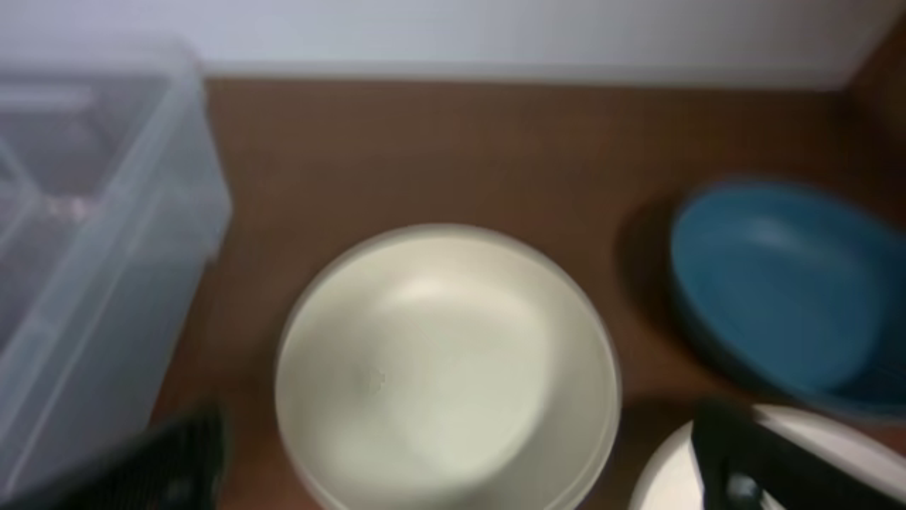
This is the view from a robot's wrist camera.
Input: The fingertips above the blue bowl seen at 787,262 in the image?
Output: No
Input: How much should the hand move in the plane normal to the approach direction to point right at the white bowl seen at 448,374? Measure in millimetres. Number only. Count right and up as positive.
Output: -2, -138
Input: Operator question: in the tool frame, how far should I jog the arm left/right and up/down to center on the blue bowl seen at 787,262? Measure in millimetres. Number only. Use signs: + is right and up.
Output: 295, -102
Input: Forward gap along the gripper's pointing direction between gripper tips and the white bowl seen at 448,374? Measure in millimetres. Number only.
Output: 184
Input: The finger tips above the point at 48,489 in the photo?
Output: Yes
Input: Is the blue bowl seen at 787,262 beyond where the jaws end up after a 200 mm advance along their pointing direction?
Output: Yes
